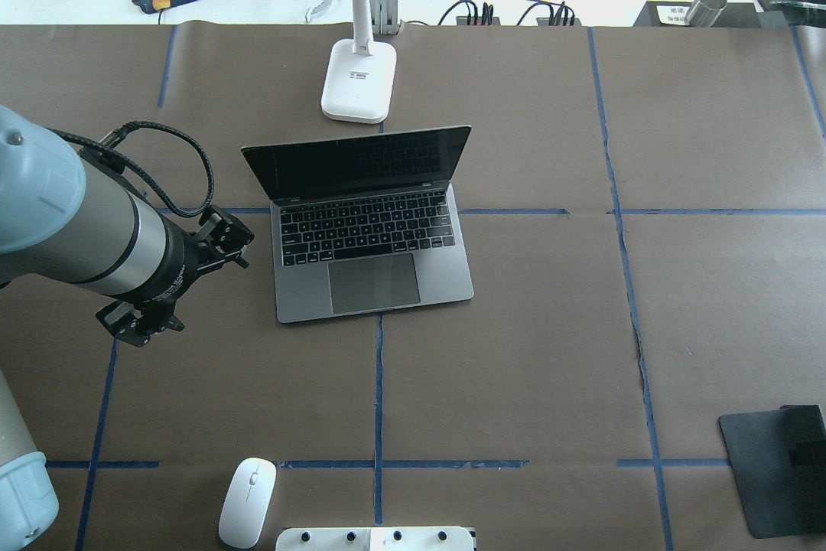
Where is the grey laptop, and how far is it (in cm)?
(319, 193), 89.5 cm
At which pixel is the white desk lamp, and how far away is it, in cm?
(358, 84), 96.6 cm
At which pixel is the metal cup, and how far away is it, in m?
(704, 13), 1.075 m
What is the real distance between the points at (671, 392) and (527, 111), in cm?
53.3
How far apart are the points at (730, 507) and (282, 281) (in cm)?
72.3
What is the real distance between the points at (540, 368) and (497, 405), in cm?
8.7
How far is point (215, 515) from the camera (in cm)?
72.6
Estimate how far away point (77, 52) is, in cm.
101.9
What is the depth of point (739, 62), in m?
1.02
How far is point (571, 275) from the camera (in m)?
0.86
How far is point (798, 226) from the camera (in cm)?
89.5
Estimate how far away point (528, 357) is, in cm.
81.6
